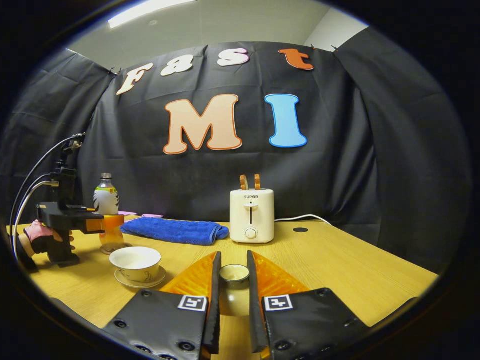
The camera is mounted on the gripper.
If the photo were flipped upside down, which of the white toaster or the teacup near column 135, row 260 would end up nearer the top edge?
The teacup.
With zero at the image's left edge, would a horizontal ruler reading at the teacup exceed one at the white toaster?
No.
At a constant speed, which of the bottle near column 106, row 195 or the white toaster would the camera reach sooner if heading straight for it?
The bottle.
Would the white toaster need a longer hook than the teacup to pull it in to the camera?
Yes.
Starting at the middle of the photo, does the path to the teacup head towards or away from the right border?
Away from.
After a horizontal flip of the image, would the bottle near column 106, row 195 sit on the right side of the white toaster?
Yes.
